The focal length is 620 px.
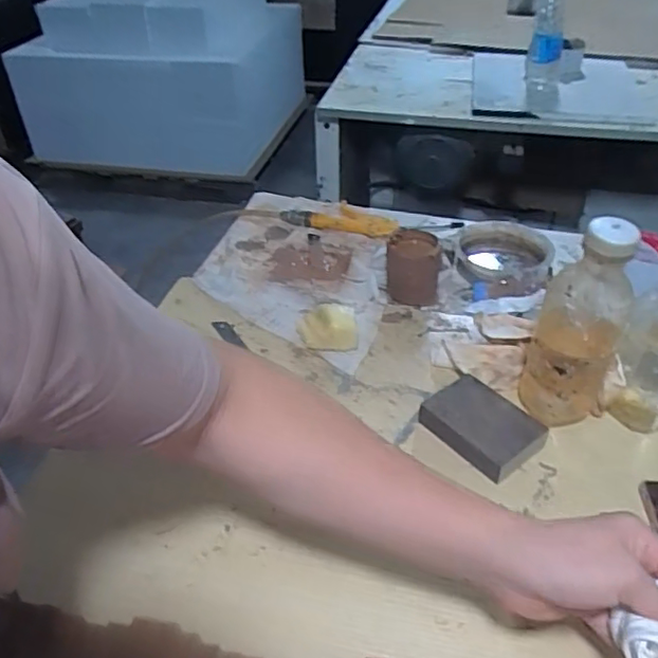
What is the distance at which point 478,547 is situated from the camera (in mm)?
377

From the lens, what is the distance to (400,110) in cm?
131.4

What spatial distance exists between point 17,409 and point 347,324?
0.456m

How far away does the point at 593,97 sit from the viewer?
135.9 cm

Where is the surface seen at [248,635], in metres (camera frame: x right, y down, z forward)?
(-0.060, 0.228, 0.464)

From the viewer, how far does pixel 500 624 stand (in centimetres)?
46.7

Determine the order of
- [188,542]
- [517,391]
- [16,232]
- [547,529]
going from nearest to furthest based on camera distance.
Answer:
[16,232]
[547,529]
[188,542]
[517,391]

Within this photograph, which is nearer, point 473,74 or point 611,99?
point 611,99

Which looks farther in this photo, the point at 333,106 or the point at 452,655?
the point at 333,106

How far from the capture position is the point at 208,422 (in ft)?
1.242

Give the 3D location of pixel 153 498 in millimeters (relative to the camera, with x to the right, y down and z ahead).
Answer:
(-155, 151, 555)

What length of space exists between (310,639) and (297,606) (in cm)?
2.7

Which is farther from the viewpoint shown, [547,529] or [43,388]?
[547,529]

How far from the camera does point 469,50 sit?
1.590m

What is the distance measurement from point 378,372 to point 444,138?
31.78 inches

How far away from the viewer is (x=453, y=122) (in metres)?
1.287

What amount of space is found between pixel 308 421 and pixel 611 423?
1.191 feet

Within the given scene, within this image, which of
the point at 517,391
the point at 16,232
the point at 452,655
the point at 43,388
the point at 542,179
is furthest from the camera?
the point at 542,179

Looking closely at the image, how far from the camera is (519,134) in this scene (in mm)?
1259

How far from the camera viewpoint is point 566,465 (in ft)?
1.895

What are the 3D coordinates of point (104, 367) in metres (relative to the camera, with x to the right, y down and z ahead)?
(-0.103, 0.018, 0.285)

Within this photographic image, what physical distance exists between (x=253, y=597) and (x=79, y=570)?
141 millimetres

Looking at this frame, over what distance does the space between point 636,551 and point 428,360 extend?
0.329m
